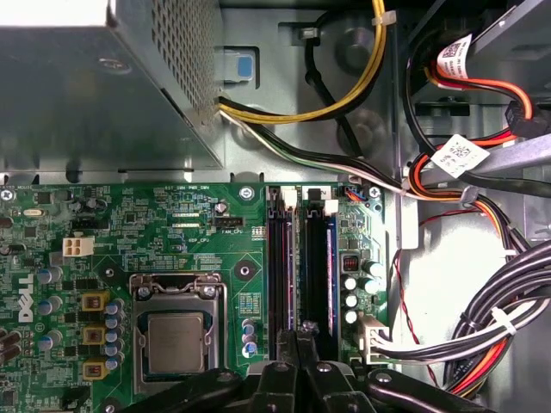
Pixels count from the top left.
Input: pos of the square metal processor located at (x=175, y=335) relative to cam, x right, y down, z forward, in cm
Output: (-5.4, 6.7, 18.4)
